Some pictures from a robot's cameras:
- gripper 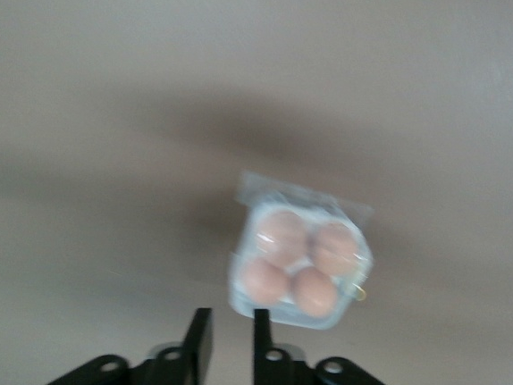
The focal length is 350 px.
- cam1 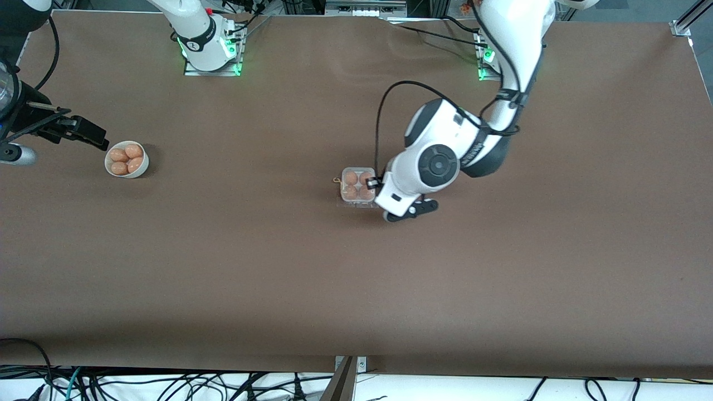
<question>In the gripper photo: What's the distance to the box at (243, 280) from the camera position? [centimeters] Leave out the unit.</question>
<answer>30.5</answer>
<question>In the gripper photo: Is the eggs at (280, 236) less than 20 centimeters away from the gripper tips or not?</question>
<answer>Yes</answer>
